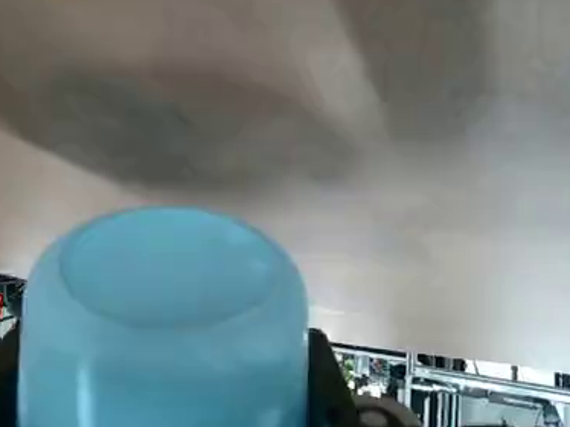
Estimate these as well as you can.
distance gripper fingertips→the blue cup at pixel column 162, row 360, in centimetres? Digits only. 5.8
